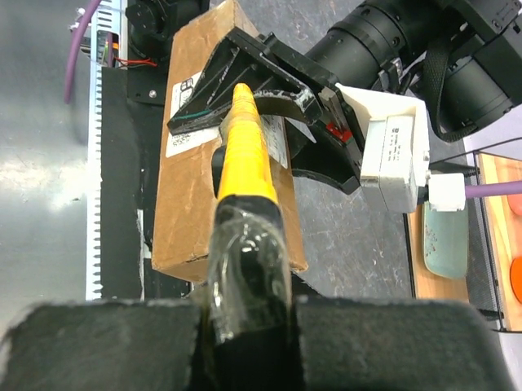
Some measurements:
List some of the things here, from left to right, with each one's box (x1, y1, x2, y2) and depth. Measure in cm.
- green tray: [423, 204, 469, 279], 66.9 cm
- orange object: [507, 194, 522, 216], 53.1 cm

